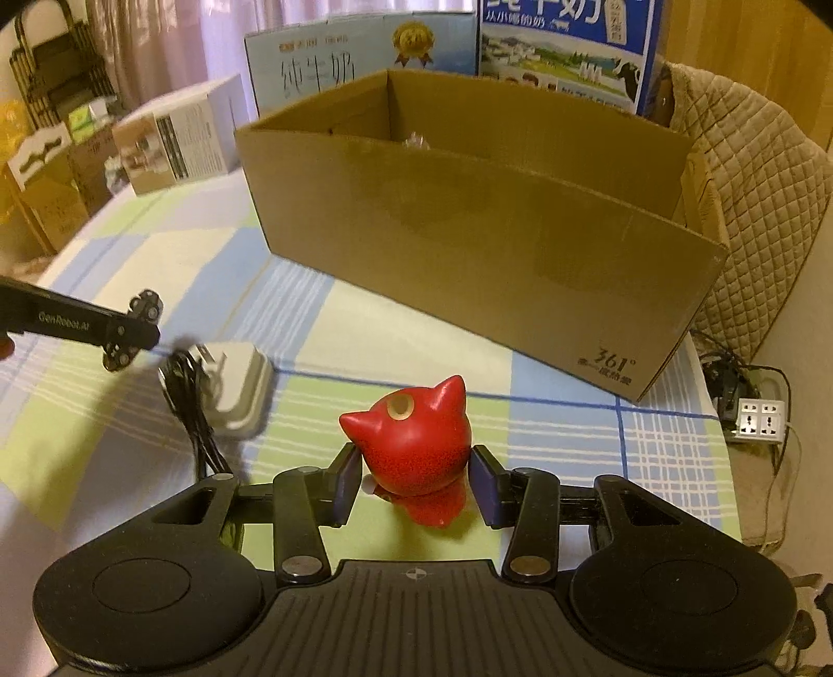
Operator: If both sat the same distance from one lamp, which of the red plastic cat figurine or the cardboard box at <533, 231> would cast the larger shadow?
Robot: the cardboard box
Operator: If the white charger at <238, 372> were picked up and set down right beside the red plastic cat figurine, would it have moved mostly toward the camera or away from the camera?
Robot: toward the camera
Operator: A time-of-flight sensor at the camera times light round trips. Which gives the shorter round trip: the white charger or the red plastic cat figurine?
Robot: the red plastic cat figurine
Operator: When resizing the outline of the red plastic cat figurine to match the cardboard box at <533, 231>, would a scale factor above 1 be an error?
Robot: no
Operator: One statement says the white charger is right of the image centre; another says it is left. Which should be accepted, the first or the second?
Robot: the second
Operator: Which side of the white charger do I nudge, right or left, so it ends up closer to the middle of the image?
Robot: left
